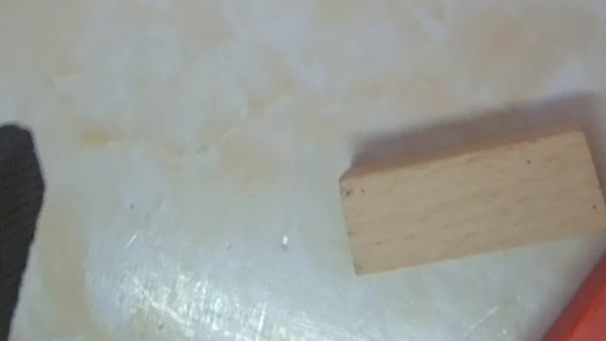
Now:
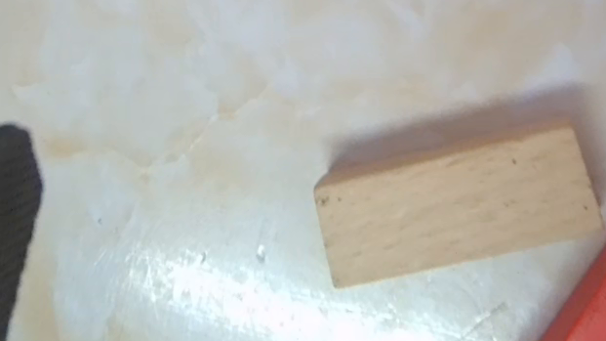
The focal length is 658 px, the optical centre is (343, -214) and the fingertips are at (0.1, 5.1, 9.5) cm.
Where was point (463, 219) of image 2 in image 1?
[478, 214]
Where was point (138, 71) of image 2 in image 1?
[173, 66]
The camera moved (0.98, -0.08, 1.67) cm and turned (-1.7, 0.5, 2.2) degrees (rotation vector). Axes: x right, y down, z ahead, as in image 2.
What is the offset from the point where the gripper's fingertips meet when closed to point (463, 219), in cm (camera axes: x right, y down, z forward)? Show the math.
In image 1: (478, 214)
Lens distortion: small
Without the rotation = (478, 214) rotated by (1.7, -0.5, -2.2) degrees = (485, 181)
Shift in y = 181 − 219 = -38 px
Pixels from centre = 181 − (-214) = 395 px
Depth = (focal length × move down − pixels from centre × move ahead) / shift = (658 × (-0.08) − 395 × 1.67) / (-38) = (-52.64 − 659.65) / (-38) = -712.29 / (-38) = 18.7 cm
Right of the camera ≈ 3.4 cm
Down from the camera ≈ 11.5 cm
From the fingertips = (right, down, depth) − fingertips = (3.4, 11.5, 18.7) − (0.1, 5.1, 9.5) = (3.3, 6.4, 9.2) cm
If I closed now, would that point be between the fingertips? no
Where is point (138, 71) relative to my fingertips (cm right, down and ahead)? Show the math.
In image 1: (173, 66)
Lens distortion: small
Without the rotation = (173, 66) rotated by (1.7, -0.5, -2.2) degrees = (179, 50)
Shift in x = 179 − 138 = 41 px
Pixels from centre = 179 − 343 = -164 px
Depth = (focal length × move right − pixels from centre × move ahead) / shift = (658 × 0.98 − (-164) × 1.67) / 41 = (644.84 − (-273.88)) / 41 = 918.72 / 41 = 22.4 cm
Right of the camera ≈ -7.0 cm
Down from the camera ≈ 9.1 cm
From the fingertips = (right, down, depth) − fingertips = (-7.0, 9.1, 22.4) − (0.1, 5.1, 9.5) = (-7.1, 4.0, 12.9) cm
If I closed now, would that point be between the fingertips? no
